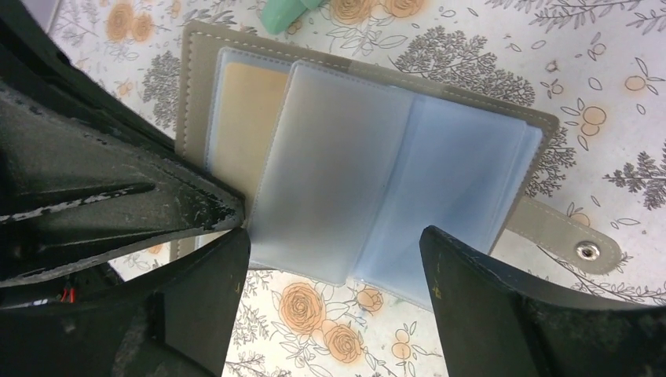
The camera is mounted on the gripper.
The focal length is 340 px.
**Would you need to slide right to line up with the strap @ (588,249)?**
Yes.

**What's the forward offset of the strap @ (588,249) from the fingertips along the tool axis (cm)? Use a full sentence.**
Measured along the approach axis, the fingertips are short of the strap @ (588,249) by 1.4 cm.

